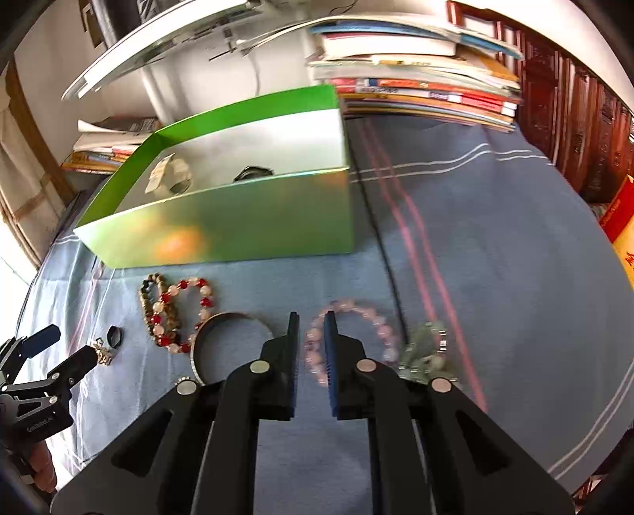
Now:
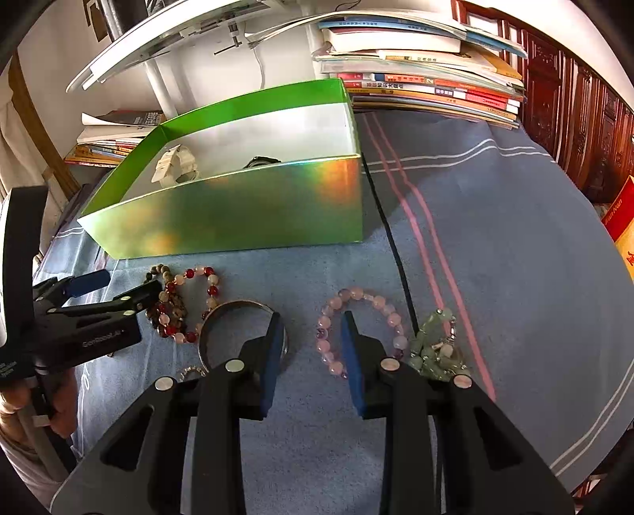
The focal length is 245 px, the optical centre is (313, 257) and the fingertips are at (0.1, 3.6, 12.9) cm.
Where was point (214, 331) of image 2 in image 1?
[206, 342]
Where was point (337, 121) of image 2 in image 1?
[328, 129]
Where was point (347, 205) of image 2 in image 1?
[337, 216]
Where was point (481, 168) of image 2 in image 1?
[476, 173]
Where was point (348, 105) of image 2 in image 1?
[340, 113]
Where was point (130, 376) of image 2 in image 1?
[127, 385]
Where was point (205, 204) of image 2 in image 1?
[200, 214]
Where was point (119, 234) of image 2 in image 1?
[116, 243]
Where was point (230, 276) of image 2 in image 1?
[222, 288]
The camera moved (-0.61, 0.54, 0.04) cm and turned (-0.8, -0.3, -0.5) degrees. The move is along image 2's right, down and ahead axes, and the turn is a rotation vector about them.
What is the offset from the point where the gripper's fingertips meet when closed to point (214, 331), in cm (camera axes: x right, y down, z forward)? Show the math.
Match in image 1: (206, 342)
Lens distortion: too large to triangulate
Depth ≈ 15.3 cm
Right of the camera ≈ -6.8 cm
Down from the camera ≈ 5.1 cm
Offset = (right, down, depth) - fingertips = (-6.8, 5.1, 15.3) - (0.1, 3.6, 12.9) = (-6.9, 1.5, 2.4) cm
Between the fingers? no
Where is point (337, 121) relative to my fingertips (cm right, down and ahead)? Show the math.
Match in image 1: (328, 129)
Lens distortion: too large to triangulate
Depth ≈ 28.2 cm
Right of the camera ≈ 3.1 cm
Down from the camera ≈ -17.7 cm
Offset = (right, down, depth) - fingertips = (3.1, -17.7, 28.2) - (0.1, 3.6, 12.9) = (3.0, -21.3, 15.3) cm
Between the fingers? no
